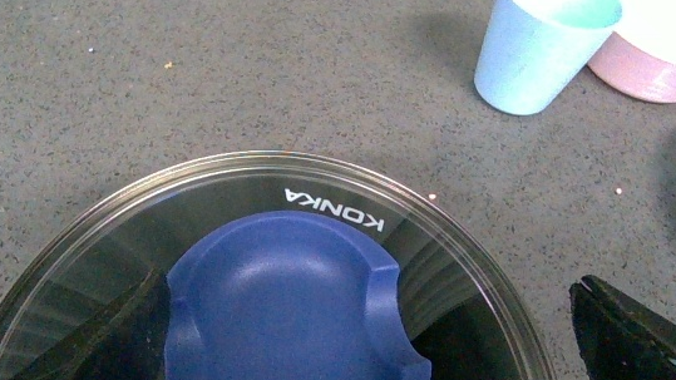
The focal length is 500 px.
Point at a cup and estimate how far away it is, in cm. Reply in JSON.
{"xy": [519, 59], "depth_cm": 31.3}
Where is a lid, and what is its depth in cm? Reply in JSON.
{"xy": [129, 228], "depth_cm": 16.8}
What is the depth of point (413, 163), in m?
0.31
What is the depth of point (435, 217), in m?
0.18
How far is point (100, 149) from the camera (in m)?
0.29
